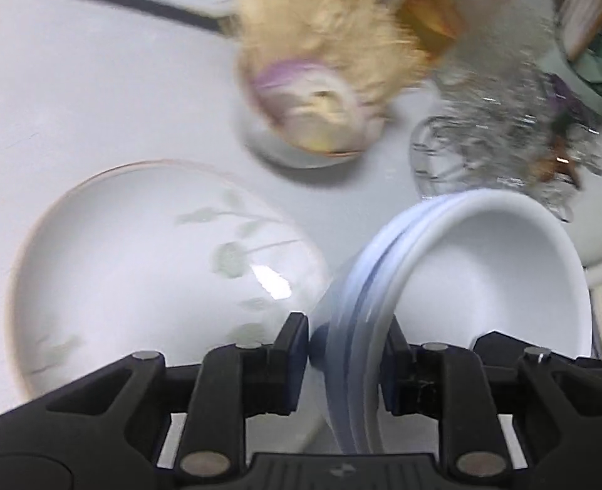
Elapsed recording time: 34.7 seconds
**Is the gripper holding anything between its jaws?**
Yes, it is.

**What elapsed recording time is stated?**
The stated elapsed recording time is 34.7 seconds.

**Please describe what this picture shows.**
A black gripper grasps the rim of white, rounded dishware above a pale surface, beside a patterned plate, a small container and some clear, glass-like items.

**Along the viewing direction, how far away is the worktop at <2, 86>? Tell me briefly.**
Close to 27.6cm.

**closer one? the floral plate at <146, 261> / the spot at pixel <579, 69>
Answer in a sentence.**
The floral plate at <146, 261> sits closer.

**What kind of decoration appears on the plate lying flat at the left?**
Pale green leaves and stems

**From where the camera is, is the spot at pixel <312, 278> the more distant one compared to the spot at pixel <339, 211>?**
No.

